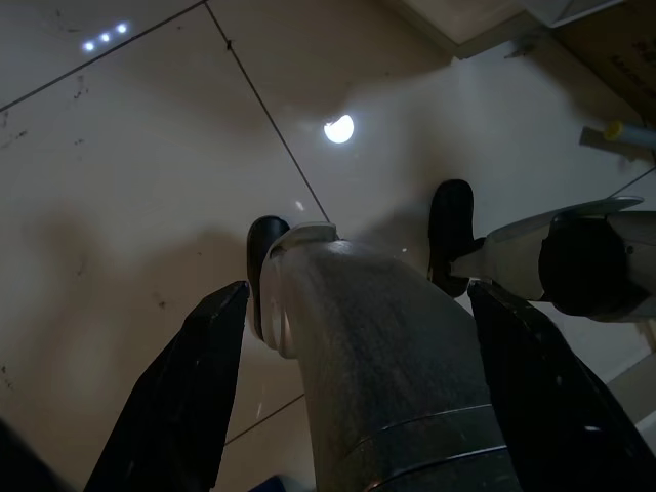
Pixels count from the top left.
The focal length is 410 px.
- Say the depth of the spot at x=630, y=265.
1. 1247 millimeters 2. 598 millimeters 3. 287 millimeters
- 3.
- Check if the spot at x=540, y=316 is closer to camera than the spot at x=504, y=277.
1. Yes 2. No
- 1.
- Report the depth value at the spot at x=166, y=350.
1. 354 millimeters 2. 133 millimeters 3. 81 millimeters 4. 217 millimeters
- 3.
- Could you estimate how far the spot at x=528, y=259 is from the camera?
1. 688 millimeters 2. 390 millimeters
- 2.
